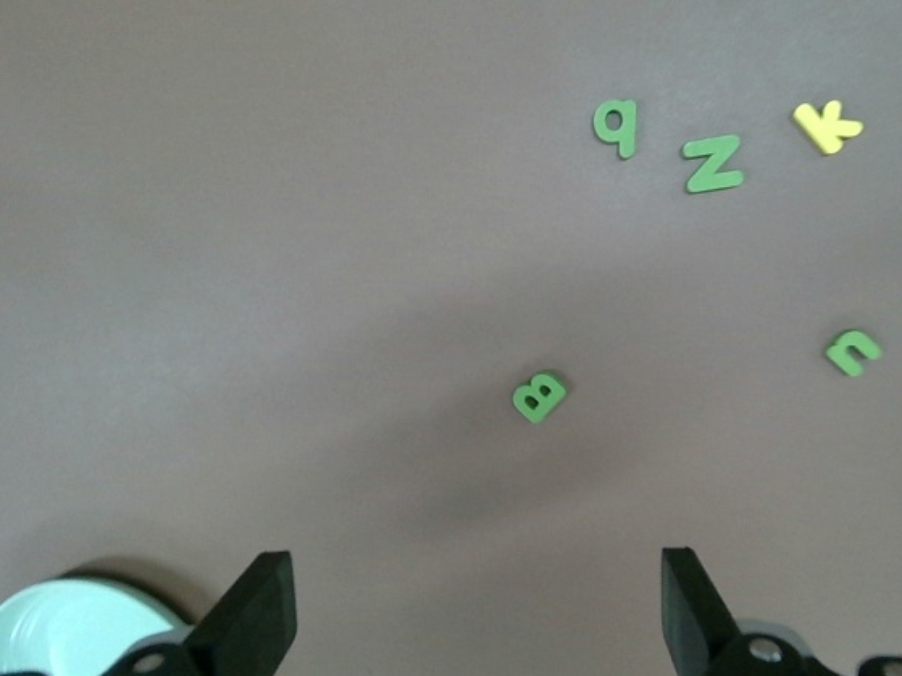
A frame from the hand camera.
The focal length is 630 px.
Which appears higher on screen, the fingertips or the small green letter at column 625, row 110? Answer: the small green letter at column 625, row 110
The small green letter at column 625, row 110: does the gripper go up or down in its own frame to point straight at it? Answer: up
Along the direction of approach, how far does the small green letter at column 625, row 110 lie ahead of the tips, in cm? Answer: 22.2
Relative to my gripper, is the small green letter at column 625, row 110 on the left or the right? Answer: right
